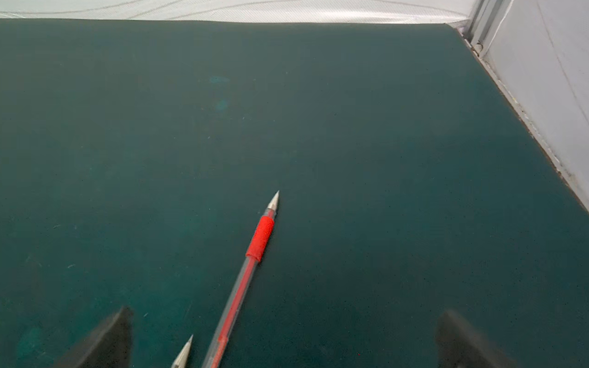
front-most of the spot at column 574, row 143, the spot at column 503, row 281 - The spot at column 503, row 281.
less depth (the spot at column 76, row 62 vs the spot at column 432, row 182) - The spot at column 432, row 182.
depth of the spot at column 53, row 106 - 303 mm.
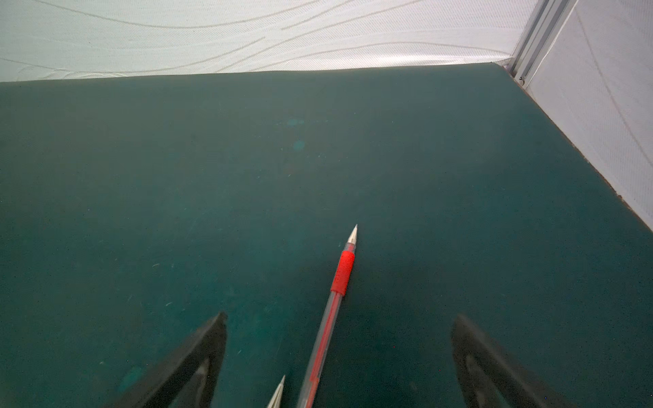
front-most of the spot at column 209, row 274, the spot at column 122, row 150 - The spot at column 209, row 274.
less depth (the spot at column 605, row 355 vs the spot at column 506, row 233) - The spot at column 605, row 355.
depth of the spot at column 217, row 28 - 362 mm.
